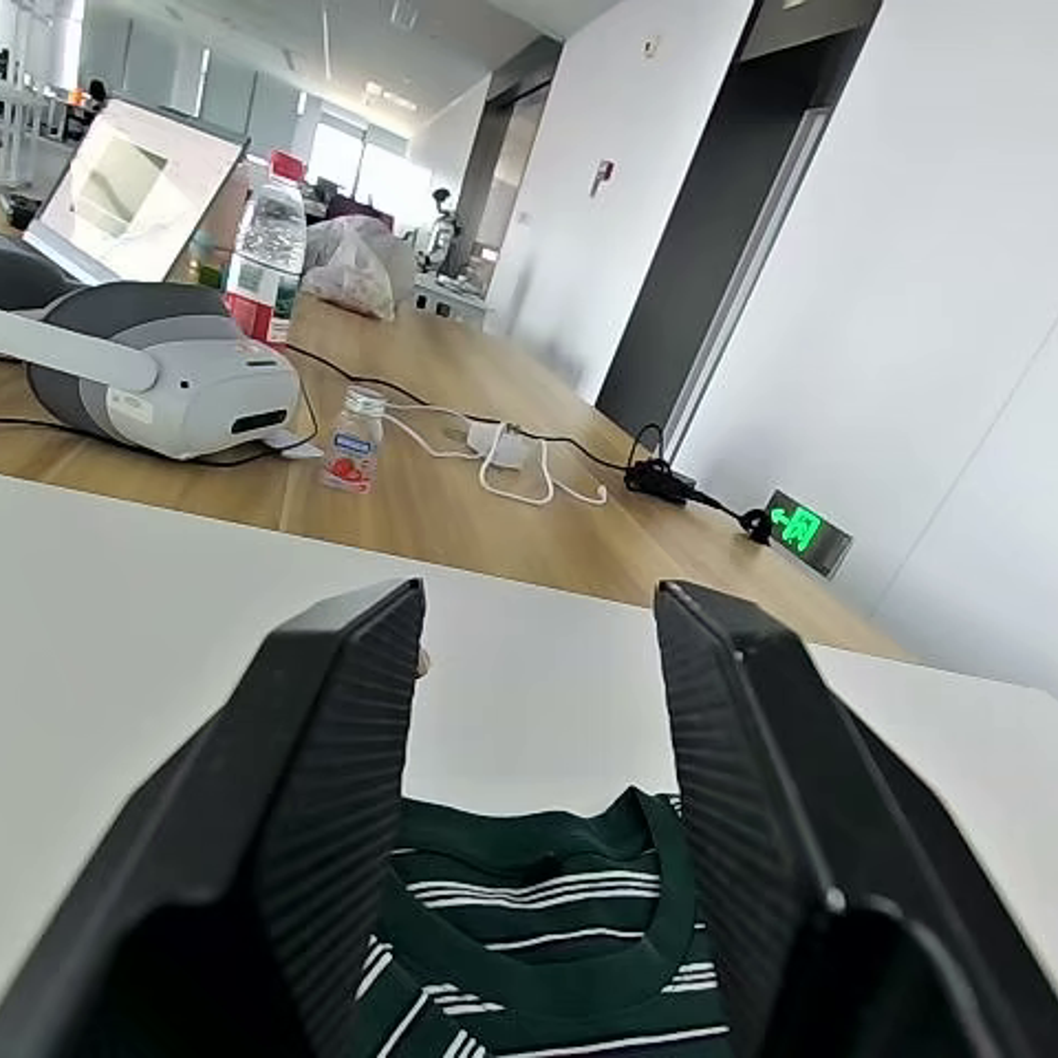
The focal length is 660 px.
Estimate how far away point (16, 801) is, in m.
0.208
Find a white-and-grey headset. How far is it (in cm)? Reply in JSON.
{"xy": [115, 364], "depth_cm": 39.5}
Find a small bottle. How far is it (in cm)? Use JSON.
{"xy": [358, 437], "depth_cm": 51.3}
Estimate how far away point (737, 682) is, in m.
0.068
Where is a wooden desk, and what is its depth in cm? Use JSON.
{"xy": [512, 519], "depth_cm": 61.4}
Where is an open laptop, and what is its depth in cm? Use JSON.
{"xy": [137, 186], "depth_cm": 79.9}
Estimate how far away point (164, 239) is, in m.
0.759
